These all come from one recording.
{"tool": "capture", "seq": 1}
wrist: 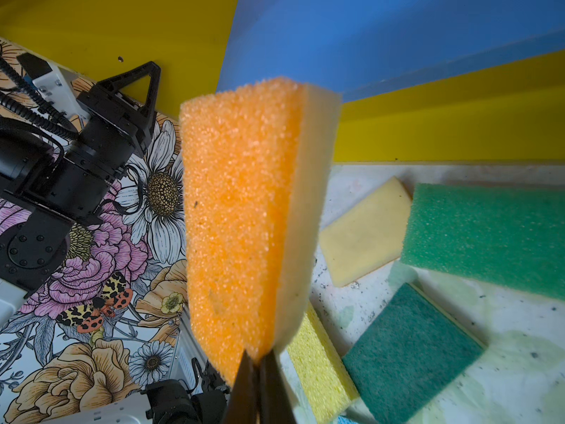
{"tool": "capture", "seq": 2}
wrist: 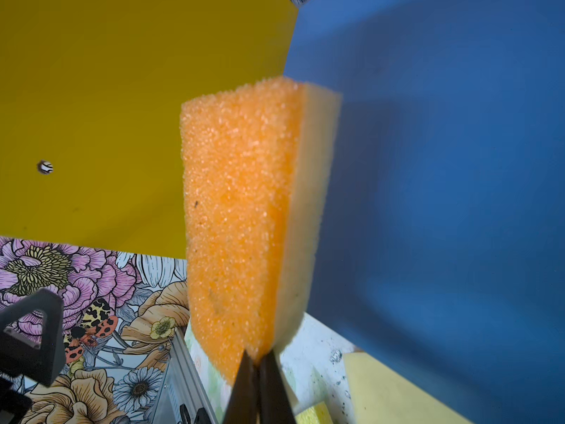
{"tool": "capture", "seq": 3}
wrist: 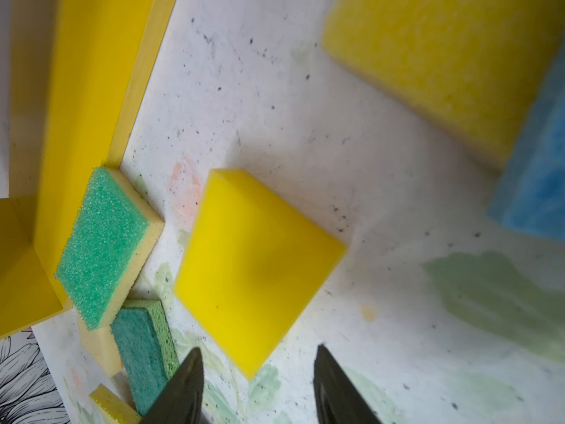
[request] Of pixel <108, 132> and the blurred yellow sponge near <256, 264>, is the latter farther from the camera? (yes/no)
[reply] no
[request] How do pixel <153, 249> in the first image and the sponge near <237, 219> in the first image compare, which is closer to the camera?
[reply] sponge near <237, 219> in the first image
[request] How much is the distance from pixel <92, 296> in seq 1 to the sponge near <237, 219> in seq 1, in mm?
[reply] 641
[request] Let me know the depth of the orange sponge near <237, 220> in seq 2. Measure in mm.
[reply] 81
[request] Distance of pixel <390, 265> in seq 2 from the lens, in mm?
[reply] 101
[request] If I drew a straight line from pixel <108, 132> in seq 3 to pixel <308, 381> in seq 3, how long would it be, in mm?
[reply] 216
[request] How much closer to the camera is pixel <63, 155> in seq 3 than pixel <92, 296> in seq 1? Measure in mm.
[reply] 296
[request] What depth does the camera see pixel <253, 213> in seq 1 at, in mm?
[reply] 74
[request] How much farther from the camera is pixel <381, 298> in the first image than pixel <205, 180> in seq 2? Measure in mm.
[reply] 173
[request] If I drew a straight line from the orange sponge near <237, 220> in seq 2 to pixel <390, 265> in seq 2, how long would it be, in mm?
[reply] 65
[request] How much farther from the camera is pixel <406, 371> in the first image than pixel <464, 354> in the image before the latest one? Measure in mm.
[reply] 140
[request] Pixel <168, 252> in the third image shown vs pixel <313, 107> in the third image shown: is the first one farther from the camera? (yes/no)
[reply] yes
